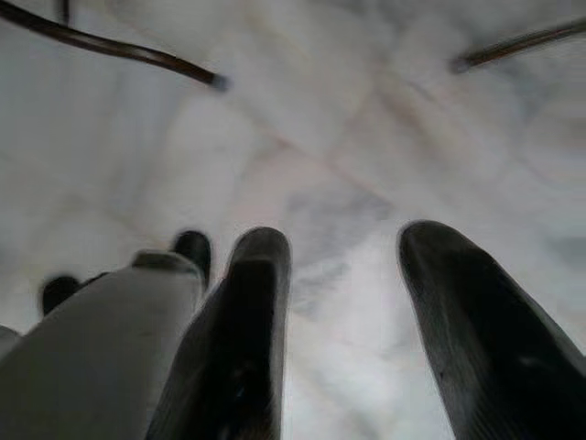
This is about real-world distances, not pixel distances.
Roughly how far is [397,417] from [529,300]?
2.269 ft

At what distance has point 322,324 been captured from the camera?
0.646m

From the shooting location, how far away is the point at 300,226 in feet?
2.100

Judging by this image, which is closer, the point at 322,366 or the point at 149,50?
the point at 149,50

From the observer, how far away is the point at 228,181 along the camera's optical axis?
63.1 cm

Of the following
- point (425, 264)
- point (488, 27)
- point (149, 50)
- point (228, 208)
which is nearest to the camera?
point (425, 264)

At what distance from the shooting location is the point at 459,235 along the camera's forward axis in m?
0.087

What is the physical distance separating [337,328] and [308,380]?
0.106 metres

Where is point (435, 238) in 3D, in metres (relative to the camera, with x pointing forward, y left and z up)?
(0.086, -0.033, -0.005)

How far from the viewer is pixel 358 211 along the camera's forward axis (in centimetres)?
64.2

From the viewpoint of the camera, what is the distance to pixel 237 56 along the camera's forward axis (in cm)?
62.3

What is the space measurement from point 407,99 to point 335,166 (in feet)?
0.580

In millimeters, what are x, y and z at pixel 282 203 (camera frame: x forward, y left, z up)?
(637, 19, 21)

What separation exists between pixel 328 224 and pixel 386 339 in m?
0.228

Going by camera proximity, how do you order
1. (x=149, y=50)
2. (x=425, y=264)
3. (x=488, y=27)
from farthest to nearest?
(x=488, y=27), (x=149, y=50), (x=425, y=264)

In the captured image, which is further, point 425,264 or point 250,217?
point 250,217

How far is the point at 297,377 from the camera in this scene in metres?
0.649

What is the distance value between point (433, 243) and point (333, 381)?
632 mm

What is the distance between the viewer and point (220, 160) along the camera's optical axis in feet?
2.061

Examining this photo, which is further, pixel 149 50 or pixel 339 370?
pixel 339 370

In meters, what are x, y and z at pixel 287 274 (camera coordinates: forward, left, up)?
(0.093, 0.002, -0.015)

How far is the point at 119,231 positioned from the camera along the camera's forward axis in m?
0.625

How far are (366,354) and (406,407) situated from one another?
11.9cm
